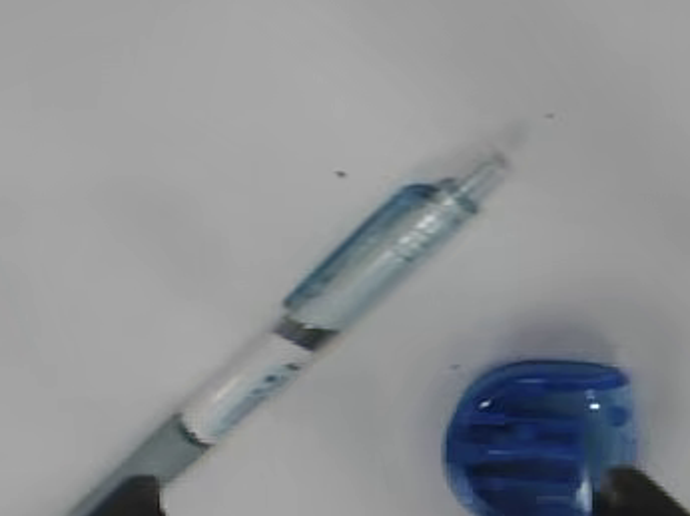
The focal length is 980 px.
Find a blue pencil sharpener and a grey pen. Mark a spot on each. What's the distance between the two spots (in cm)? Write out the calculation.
Blue pencil sharpener: at (539, 431), depth ≈ 21.3 cm
Grey pen: at (423, 214), depth ≈ 22.1 cm
Difference in the image plane ≈ 5.4 cm
Depth difference = 22.1 − 21.3 = 0.8 cm
Straight-line distance = √(difference in the image plane² + depth difference²) = √(5.4² + 0.8²) = 5.5 cm
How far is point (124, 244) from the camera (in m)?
0.24
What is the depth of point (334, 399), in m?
0.24
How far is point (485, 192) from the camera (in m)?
0.23
